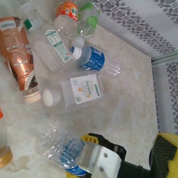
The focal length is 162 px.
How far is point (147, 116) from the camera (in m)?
0.638
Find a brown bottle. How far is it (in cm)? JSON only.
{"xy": [15, 50], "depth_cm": 28.8}
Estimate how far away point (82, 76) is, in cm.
38.3
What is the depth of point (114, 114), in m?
0.514
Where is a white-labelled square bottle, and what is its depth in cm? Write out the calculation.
Pixel: (81, 89)
Endpoints: (68, 73), (77, 110)
Size in pixels = √((77 − 68)² + (110 − 73)²) = 38 px
Real size ≈ 8.3 cm
Depth = focal length × real size / size in pixels = 162 × 8.3 / 38 = 35.4 cm
